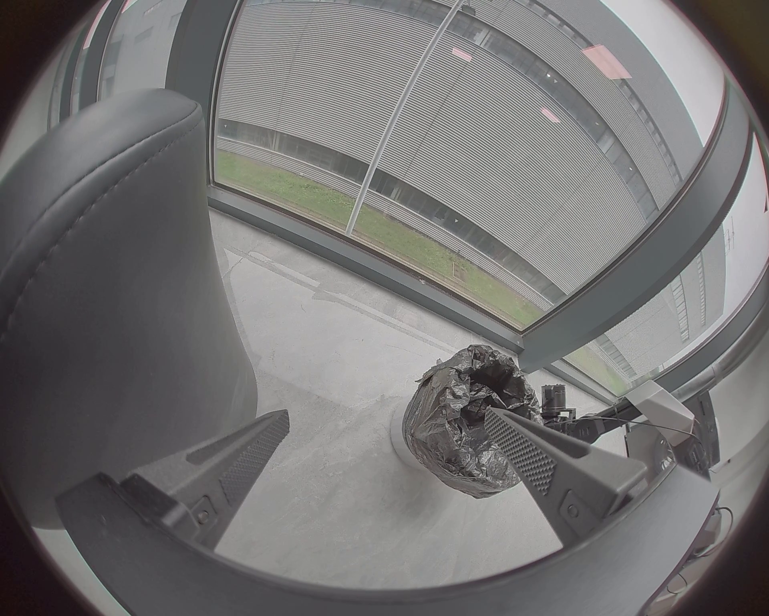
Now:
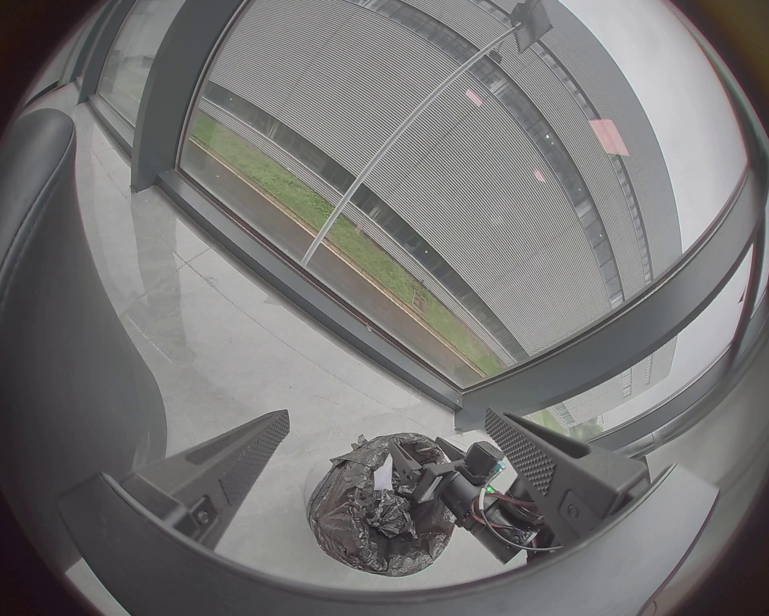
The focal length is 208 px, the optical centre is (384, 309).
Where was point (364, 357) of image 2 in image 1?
[423, 309]
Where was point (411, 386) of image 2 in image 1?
[471, 333]
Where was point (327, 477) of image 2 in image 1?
[416, 396]
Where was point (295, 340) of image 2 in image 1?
[358, 300]
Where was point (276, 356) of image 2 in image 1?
[345, 315]
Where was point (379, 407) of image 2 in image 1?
[445, 353]
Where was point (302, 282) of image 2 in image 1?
[353, 251]
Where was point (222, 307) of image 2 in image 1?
[288, 283]
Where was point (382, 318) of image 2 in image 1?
[432, 269]
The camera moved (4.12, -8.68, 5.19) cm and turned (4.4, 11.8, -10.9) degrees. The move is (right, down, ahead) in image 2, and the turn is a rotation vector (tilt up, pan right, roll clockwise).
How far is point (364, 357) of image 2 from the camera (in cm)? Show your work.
Same point in image 1: (423, 309)
Lens distortion: small
With the camera's turn undone = (423, 309) rotated by (-4.4, -11.8, 10.9) degrees = (378, 328)
Shift in y = 328 − 357 = -29 px
Pixels from centre = 328 − 309 = 19 px
Depth = (focal length × move down − pixels from centre × move ahead) ÷ shift = (208 × (-8.68) − 19 × 5.19) ÷ (-29) = (-1805.44 − 98.61) ÷ (-29) = -1904.05 ÷ (-29) = 65.7 cm
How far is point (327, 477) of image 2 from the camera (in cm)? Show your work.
Same point in image 1: (416, 396)
Lens distortion: too large to triangulate
Estimated depth ≈ 25.8 cm
